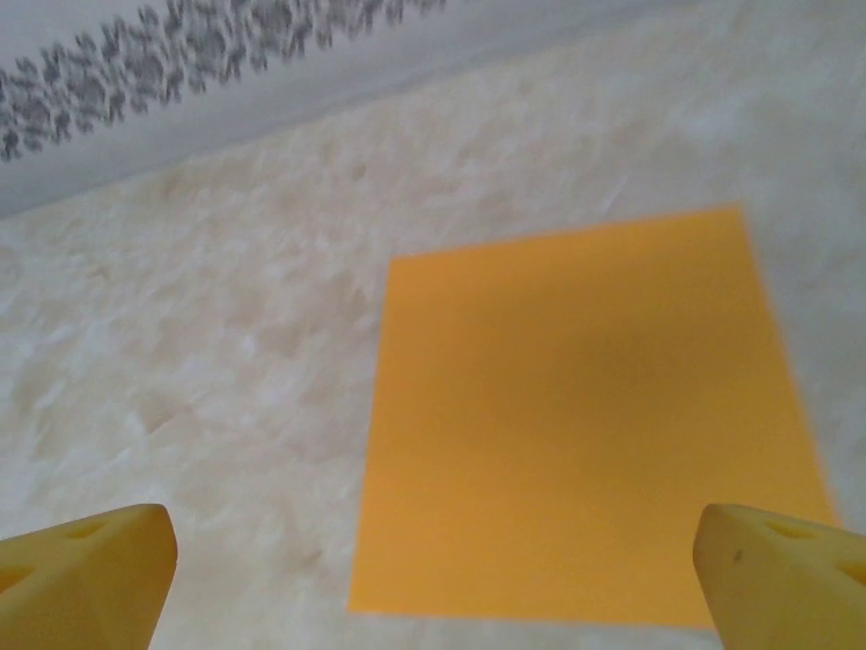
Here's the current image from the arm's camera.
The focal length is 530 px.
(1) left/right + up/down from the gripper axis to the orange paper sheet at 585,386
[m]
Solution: Right by 0.072 m / down by 0.060 m.
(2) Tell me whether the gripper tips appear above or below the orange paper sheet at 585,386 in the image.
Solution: Below.
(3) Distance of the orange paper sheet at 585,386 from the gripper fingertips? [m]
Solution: 0.173 m.
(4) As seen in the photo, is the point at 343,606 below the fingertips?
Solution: Yes.
